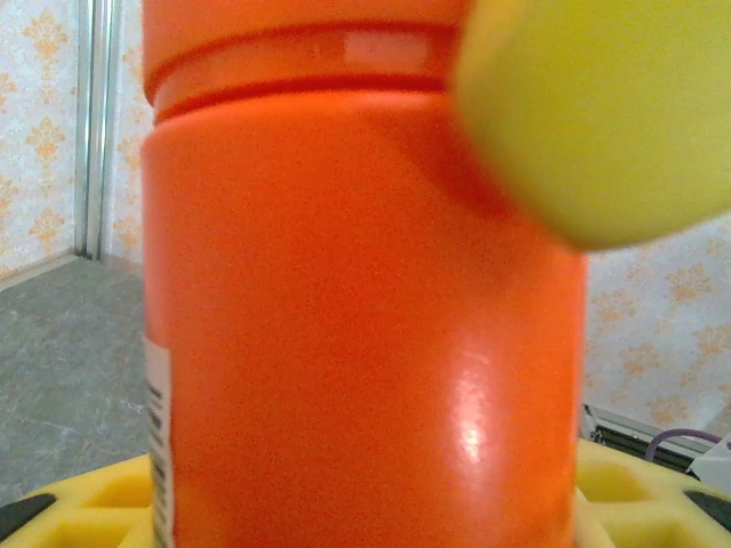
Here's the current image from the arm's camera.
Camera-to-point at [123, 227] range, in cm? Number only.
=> 70.0
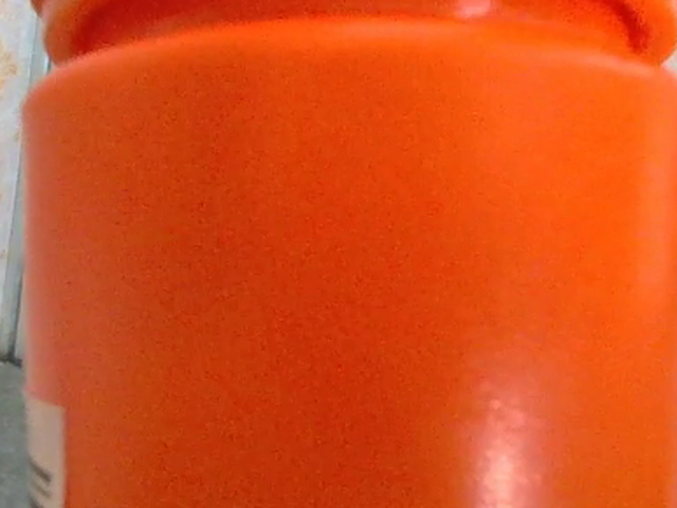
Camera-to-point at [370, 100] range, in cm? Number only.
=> 4.5
